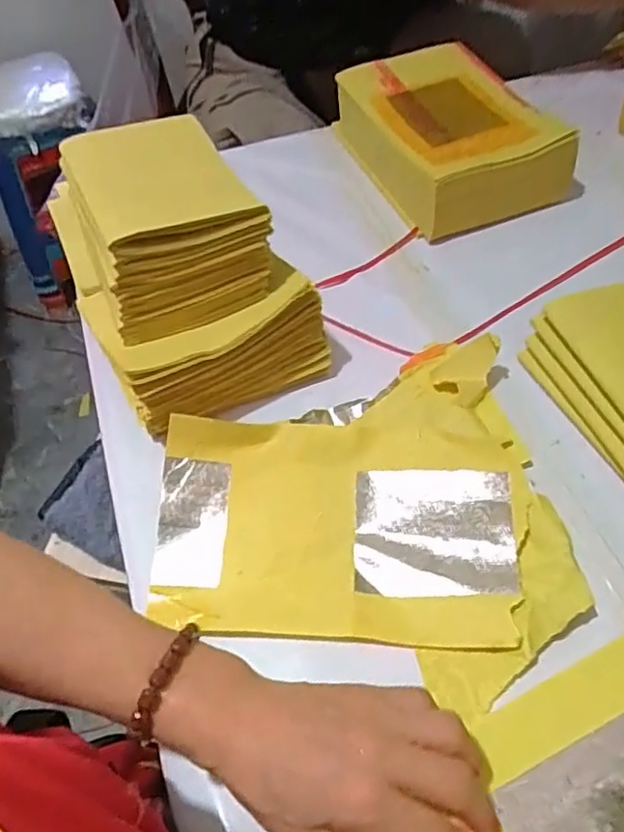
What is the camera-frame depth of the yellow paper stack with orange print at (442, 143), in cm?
70.9
